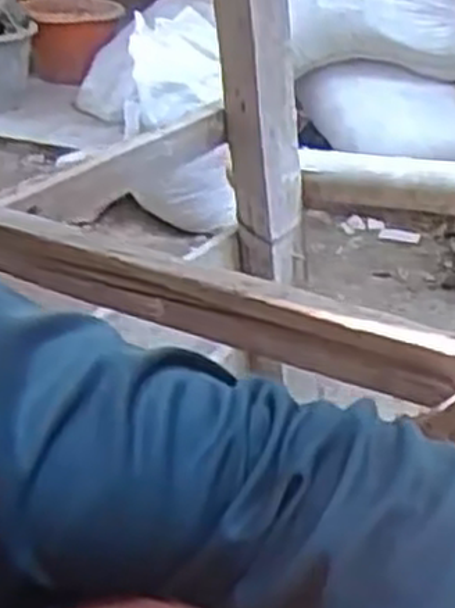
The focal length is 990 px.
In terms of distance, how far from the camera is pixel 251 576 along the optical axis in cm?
31.7

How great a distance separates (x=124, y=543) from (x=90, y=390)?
0.05 metres

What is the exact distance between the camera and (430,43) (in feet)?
6.36

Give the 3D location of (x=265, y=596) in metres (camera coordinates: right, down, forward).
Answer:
(0.013, 0.090, 0.315)

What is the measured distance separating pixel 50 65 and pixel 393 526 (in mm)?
2455

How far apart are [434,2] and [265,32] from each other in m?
1.03

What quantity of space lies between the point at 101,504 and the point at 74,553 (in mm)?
16

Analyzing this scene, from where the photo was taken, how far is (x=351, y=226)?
1979 mm

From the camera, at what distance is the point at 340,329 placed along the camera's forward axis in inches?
22.12

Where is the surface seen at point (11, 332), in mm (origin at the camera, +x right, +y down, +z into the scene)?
(-63, 8, 307)

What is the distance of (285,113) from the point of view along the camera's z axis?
102.8 cm

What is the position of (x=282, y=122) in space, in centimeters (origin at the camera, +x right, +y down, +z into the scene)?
(5.8, -19.0, 103.4)

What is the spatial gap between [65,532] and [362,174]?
796 mm

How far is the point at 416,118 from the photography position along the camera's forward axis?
190.5cm

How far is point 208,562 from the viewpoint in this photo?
1.044 ft

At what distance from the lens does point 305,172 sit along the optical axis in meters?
1.09

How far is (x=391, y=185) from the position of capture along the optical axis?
1027mm
